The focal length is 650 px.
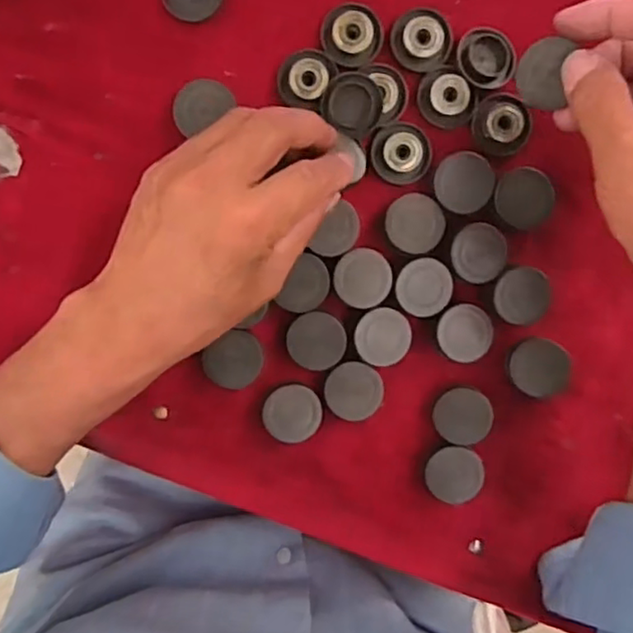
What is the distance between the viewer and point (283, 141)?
0.288 meters

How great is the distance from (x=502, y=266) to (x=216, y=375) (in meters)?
0.169

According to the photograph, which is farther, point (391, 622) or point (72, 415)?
point (391, 622)

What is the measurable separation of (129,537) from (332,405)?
0.224 m

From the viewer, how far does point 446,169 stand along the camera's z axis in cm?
35.5

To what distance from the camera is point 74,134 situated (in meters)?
0.356

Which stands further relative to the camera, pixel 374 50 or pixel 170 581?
pixel 170 581

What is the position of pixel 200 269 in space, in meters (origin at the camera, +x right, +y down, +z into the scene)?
(-0.048, -0.019, 0.268)

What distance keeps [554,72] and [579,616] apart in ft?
0.870

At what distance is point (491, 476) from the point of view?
15.31 inches

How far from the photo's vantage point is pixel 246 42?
35.5 cm

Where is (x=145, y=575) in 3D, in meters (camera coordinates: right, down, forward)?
(-0.114, 0.173, 0.432)

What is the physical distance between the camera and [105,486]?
1.659ft

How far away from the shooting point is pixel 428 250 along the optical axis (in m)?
0.353

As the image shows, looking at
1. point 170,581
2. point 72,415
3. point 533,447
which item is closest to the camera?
point 72,415

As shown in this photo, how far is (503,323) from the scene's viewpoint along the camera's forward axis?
367mm

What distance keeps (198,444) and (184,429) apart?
0.040 ft

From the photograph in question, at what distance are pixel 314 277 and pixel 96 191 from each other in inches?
5.13

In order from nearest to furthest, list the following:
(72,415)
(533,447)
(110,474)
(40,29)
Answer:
(72,415)
(40,29)
(533,447)
(110,474)

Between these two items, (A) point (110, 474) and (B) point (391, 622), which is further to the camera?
(A) point (110, 474)

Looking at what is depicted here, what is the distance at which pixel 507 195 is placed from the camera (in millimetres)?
355

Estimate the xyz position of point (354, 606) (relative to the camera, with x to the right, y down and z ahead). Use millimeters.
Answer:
(23, 181, 405)

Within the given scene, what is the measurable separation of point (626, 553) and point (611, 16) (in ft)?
0.797
